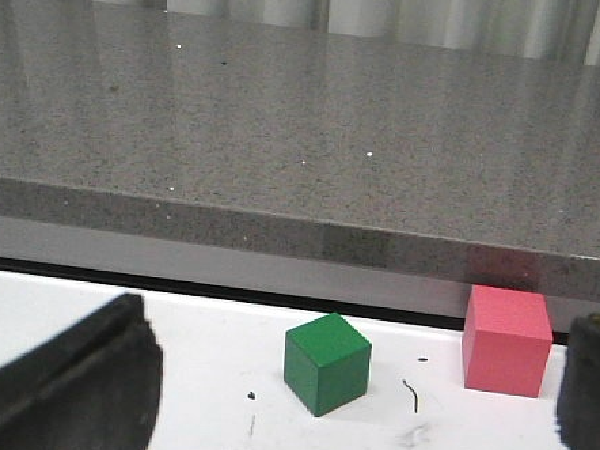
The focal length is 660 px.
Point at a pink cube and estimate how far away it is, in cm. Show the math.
Location: (507, 326)
Edge pixels: (500, 392), (513, 291)
Apparent size = √((513 − 500)² + (392 − 291)²) = 102 px
Actual size ≈ 8.2 cm
Distance = focal length × actual size / apparent size = 660 × 8.2 / 102 = 53.1 cm
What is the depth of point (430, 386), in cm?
54.0
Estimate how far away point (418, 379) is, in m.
0.545
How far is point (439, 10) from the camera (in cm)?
109.9
